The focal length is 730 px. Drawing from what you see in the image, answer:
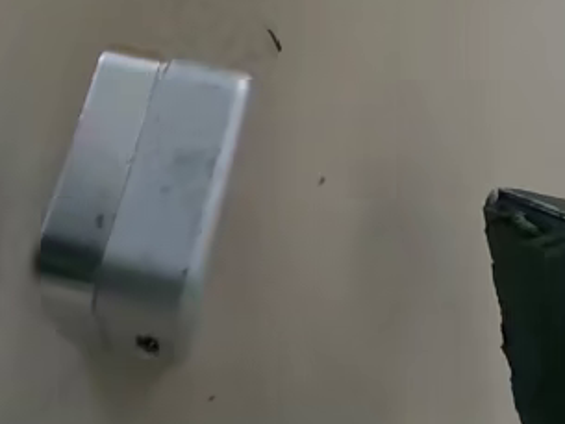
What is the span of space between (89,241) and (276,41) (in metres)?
0.08

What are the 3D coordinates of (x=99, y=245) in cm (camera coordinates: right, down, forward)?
(-2.4, 0.4, 9.6)

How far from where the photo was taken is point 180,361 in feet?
0.40

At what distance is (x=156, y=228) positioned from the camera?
98 mm

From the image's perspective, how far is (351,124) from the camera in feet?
0.47

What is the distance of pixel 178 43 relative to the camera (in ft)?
0.50

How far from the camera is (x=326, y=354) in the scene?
122 mm

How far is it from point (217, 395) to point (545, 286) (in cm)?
5.4

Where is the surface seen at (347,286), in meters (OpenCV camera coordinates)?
(0.010, 0.012, 0.125)

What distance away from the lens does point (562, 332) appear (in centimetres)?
8.7

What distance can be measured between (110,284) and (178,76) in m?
0.03

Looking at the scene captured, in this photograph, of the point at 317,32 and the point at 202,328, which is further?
the point at 317,32

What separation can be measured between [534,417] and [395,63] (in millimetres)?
83

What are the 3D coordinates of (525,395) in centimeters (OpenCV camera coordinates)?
(2.8, 2.2, 9.5)

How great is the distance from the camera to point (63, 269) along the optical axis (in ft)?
0.32

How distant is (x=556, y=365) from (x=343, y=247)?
45mm

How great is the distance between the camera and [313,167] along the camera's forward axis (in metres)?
0.14

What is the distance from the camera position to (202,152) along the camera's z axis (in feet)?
0.34
